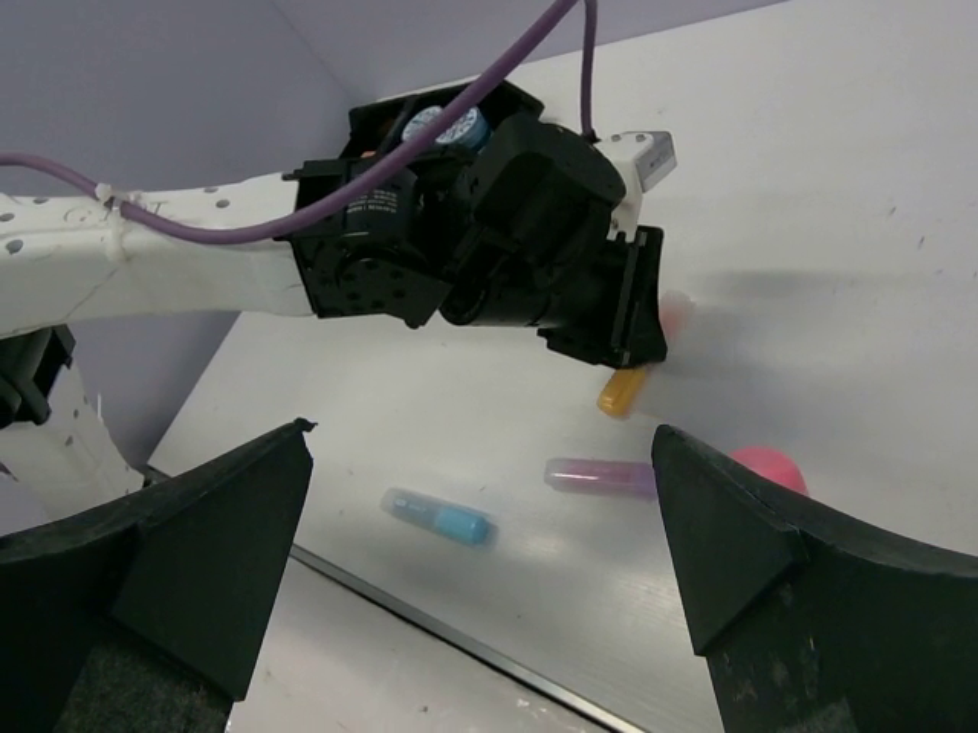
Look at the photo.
How far do the fingertips need to slide left or right to match up with the purple highlighter at 566,474? A rough figure will do.
right 54 millimetres

how far forward along the gripper's pointing direction is the purple highlighter at 566,474 relative to the finger tips
A rough figure will do.
152 millimetres

how far forward must the claw go to be level with the blue highlighter at 463,526
A rough figure will do.
128 millimetres

I need to center on the blue highlighter at 463,526. Shift left or right?
left

